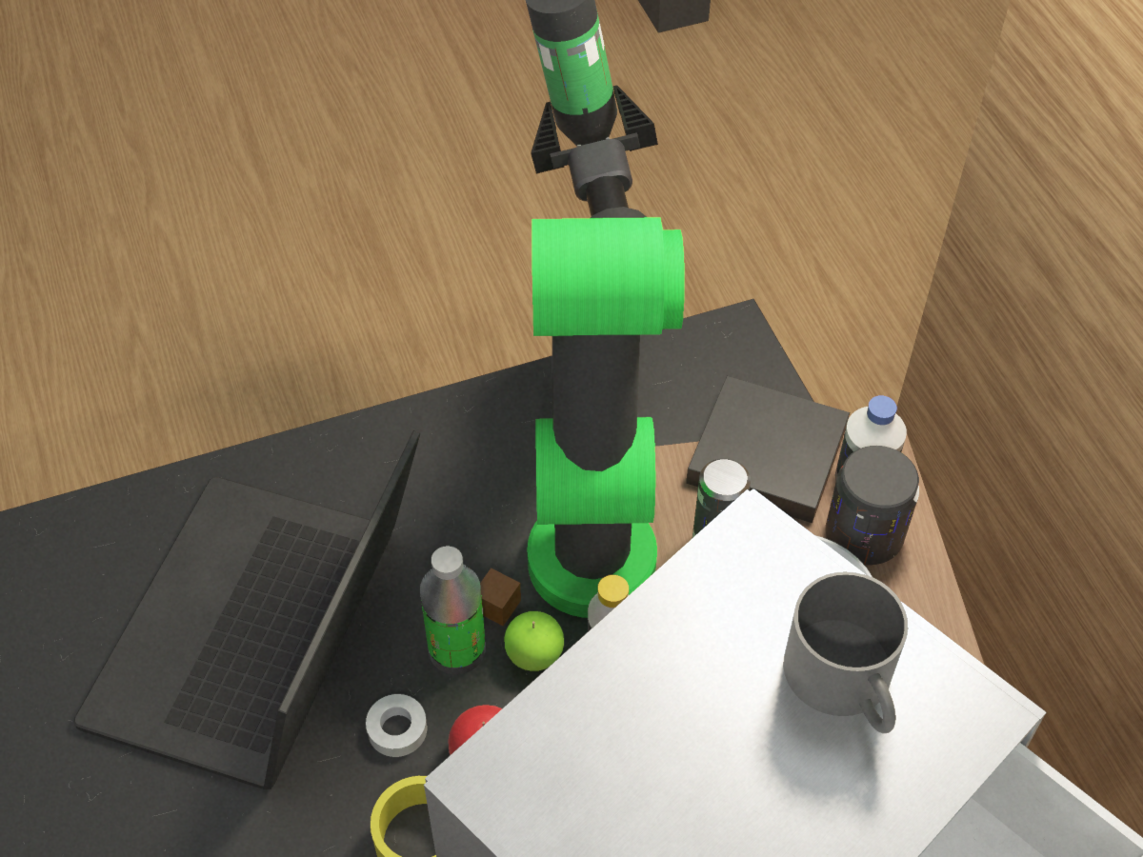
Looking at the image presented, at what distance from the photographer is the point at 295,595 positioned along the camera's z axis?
1.673 m

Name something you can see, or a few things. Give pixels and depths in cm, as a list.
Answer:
- mug (846, 637): 128.3 cm
- cube (499, 596): 164.6 cm

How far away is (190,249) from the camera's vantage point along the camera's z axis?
3.047 metres

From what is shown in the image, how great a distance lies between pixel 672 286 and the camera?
5.320 ft

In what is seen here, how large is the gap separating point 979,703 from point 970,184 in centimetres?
85.1

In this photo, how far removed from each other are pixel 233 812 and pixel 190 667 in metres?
0.167

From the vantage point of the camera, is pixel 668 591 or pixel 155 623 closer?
pixel 668 591

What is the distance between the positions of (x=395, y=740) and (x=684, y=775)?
1.449 feet

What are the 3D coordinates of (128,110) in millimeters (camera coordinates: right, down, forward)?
(-931, -667, 3285)

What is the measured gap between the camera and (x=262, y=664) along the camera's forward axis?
1.624 meters

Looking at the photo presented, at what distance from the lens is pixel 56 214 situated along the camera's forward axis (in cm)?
310.3

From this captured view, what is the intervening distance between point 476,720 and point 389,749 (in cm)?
10.3

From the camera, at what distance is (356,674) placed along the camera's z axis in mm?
1631

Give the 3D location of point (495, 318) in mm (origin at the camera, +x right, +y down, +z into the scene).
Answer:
(-143, -207, 2945)

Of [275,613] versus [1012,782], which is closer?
[1012,782]

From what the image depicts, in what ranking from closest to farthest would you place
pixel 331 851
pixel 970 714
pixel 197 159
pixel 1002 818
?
pixel 970 714, pixel 1002 818, pixel 331 851, pixel 197 159

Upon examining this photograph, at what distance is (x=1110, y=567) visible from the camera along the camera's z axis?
72.69 inches

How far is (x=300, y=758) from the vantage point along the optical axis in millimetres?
1575
